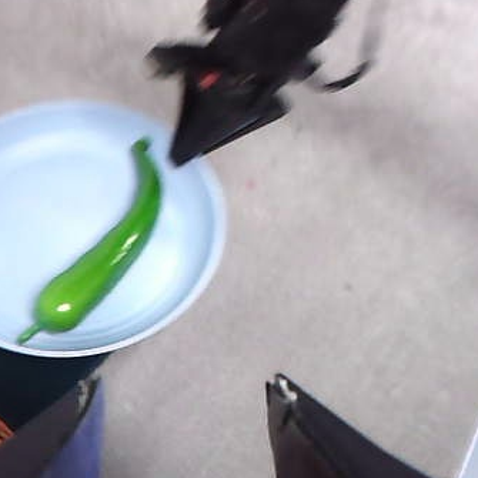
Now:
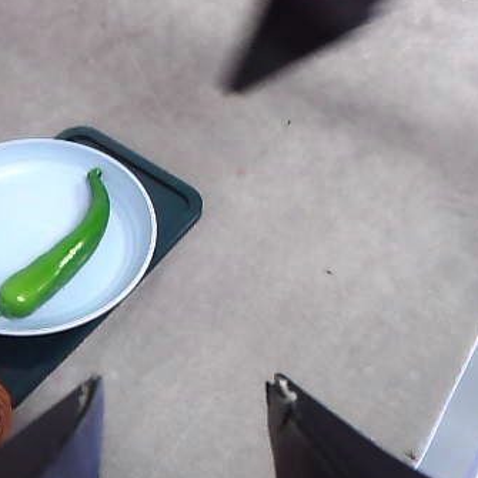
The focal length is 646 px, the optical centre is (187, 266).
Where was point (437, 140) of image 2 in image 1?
[455, 141]
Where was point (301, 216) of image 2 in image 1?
[317, 228]
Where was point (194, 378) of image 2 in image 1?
[212, 408]
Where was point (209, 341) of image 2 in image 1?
[226, 367]
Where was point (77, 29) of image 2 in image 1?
[76, 39]
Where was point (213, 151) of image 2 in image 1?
[221, 163]
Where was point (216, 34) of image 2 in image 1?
hidden
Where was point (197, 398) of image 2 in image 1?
[216, 429]
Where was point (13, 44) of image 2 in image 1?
[10, 59]
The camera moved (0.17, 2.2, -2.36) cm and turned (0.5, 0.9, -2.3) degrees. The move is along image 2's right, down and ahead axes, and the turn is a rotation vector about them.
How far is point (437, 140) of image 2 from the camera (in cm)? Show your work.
Match in image 1: (455, 141)
Lens distortion: small
Without the rotation = (455, 141) rotated by (-0.5, -0.9, 2.3) degrees = (447, 158)
Parallax in y = 158 - 140 = 18 px
Pixels from centre = 158 - 266 = -108 px
Depth = (focal length · move down - pixels from centre · move ahead) / parallax = (646 · 2.2 - (-108) · (-2.36)) / 18 = (1421.2 - 254.88) / 18 = 1166.32 / 18 = 64.8 cm
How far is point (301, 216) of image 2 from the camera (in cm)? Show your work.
Match in image 1: (317, 228)
Lens distortion: small
Without the rotation = (317, 228) rotated by (-0.5, -0.9, 2.3) degrees = (308, 239)
Parallax in y = 239 - 216 = 23 px
Pixels from centre = 239 - 266 = -27 px
Depth = (focal length · move down - pixels from centre · move ahead) / parallax = (646 · 2.2 - (-27) · (-2.36)) / 23 = (1421.2 - 63.72) / 23 = 1357.48 / 23 = 59.0 cm
